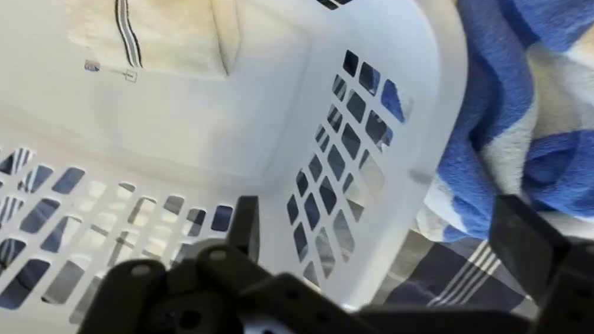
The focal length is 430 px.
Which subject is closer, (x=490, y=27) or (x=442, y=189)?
(x=490, y=27)

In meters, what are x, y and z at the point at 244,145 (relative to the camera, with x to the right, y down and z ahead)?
(-0.069, -0.027, 0.564)

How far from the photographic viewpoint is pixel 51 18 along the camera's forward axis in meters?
0.497

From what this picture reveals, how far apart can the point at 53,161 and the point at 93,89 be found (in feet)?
0.335

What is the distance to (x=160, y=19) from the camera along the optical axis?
0.463 meters

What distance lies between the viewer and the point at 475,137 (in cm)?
31.0

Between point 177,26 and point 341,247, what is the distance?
29.3 cm

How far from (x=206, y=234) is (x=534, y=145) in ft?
1.210

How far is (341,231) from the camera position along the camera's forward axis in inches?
15.45

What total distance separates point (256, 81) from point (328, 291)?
272 millimetres

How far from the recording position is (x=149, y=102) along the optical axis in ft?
1.762

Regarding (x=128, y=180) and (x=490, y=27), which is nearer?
(x=490, y=27)

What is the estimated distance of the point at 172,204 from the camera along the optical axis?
0.567 meters

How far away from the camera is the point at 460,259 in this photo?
0.645 metres

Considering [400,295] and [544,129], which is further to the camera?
[400,295]

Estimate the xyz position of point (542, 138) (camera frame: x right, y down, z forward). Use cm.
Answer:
(16.6, -2.0, 29.5)

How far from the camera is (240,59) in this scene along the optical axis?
0.518 meters

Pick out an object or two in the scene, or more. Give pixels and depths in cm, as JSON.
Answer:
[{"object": "white laundry basket", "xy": [450, 69], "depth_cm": 27.7}, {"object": "towel", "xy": [169, 3], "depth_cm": 45.7}]
